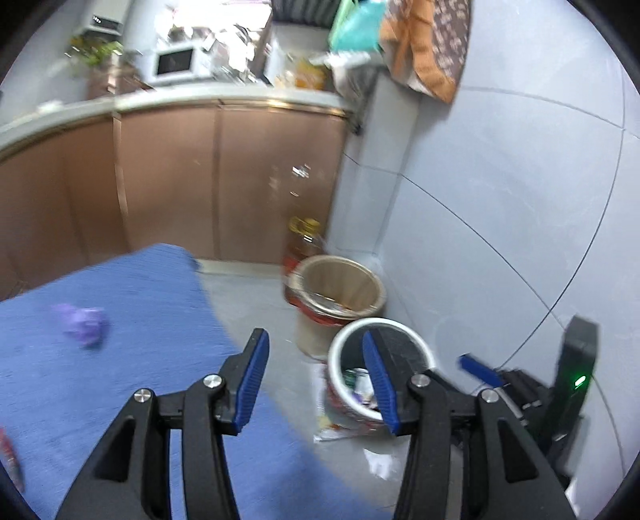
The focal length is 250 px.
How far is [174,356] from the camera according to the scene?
0.252 meters

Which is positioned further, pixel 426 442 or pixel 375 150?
pixel 375 150

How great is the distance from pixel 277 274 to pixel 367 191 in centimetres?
56.6

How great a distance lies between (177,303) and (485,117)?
0.649 m

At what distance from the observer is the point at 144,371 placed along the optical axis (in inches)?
8.74

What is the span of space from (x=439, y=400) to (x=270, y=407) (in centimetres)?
21.9

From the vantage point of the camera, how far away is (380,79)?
0.507 metres

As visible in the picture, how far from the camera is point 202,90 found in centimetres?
58.6

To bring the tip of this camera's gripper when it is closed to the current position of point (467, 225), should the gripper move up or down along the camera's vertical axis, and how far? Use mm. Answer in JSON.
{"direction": "up", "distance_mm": 127}

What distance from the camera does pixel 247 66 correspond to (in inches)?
35.01

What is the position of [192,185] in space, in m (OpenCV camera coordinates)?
(-0.466, -0.314, 0.795)

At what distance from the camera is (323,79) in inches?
38.23

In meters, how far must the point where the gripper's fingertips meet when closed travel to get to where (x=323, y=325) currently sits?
0.575

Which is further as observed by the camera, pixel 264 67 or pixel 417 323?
pixel 264 67

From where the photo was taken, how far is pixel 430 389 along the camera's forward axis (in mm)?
68

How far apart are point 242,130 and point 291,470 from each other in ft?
2.891

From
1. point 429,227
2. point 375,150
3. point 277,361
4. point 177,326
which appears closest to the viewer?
point 177,326

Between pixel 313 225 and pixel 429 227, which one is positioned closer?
pixel 429 227

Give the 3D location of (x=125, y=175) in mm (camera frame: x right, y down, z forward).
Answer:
(-760, -374, 697)

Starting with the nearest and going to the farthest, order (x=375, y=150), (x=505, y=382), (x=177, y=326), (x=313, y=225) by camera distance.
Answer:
(x=505, y=382) < (x=177, y=326) < (x=375, y=150) < (x=313, y=225)

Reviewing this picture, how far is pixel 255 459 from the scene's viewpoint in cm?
18.1

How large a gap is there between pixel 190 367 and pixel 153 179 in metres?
0.828

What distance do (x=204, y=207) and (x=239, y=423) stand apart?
0.939 meters

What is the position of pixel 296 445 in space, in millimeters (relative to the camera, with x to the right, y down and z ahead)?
(-21, 178, 200)

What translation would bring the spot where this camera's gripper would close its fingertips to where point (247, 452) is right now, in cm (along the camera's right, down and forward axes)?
(-6.8, 14.5, 5.4)

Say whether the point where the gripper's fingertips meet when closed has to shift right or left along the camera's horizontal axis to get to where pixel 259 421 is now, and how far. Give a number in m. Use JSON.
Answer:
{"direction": "left", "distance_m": 0.059}

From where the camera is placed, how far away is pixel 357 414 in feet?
1.348
